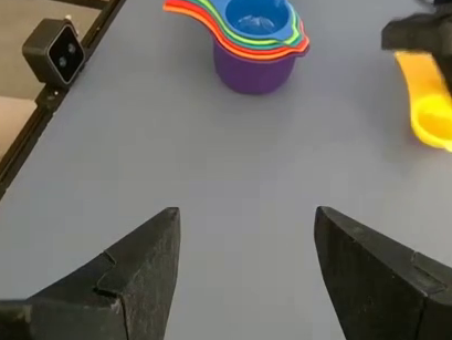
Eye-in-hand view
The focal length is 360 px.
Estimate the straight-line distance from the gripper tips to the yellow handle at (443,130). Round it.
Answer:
Approximately 11 inches.
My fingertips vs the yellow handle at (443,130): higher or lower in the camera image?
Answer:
Lower.
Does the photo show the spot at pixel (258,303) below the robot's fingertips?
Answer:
Yes.
